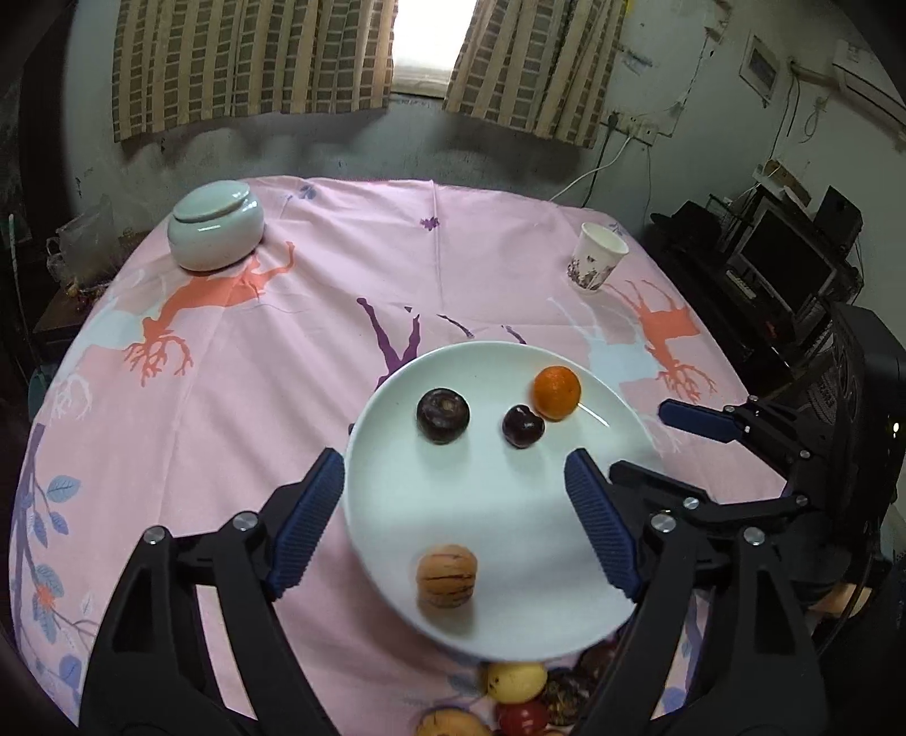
Question: Sliding the paper cup straight sideways in the image until it meets the dark purple fruit near column 441, row 412, which direction would it travel: right or left?
Options: right | left
Answer: left

Question: Lowering the maximum range of a depth filter until one of the paper cup or the dark purple fruit near column 441, row 412 is dropped, which goes first?
Options: the dark purple fruit | the paper cup
Answer: the paper cup

Question: If the paper cup had been mistakenly moved to exactly where the dark purple fruit near column 441, row 412 is, which way would it need to go back in the image, left or right?
Options: left | right
Answer: right

Question: Suppose the dark purple fruit near column 441, row 412 and the paper cup were aligned directly in front of the lens, one behind the other. Which would hide the other, the dark purple fruit near column 441, row 412 or the paper cup?
Options: the dark purple fruit | the paper cup
Answer: the dark purple fruit

Question: Were the photo printed and hung upside down on a wall, which of the paper cup or the orange fruit near column 558, row 389 would be seen nearer the ceiling?
Options: the paper cup | the orange fruit
Answer: the orange fruit

Question: Taking the top-left corner as the origin, which would have the minimum y pixel coordinate, the paper cup or the orange fruit near column 558, row 389?
Options: the paper cup | the orange fruit
Answer: the paper cup

